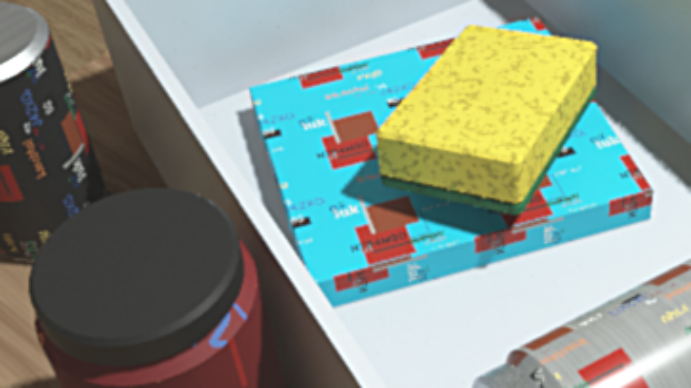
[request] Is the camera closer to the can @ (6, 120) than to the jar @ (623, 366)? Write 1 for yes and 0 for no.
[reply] 0
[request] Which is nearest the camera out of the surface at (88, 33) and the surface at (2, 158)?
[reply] surface at (2, 158)
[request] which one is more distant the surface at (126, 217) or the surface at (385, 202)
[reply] surface at (385, 202)
